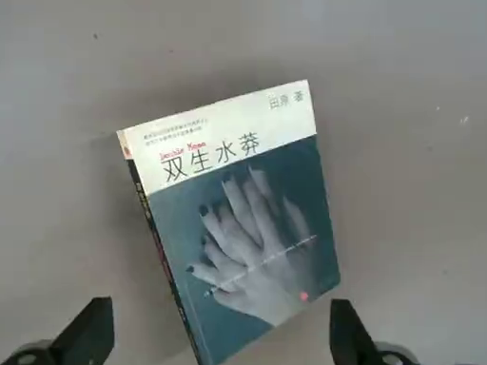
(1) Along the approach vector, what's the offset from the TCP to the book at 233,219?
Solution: 6.1 in
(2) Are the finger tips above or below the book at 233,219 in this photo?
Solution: below
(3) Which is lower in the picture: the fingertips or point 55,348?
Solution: point 55,348
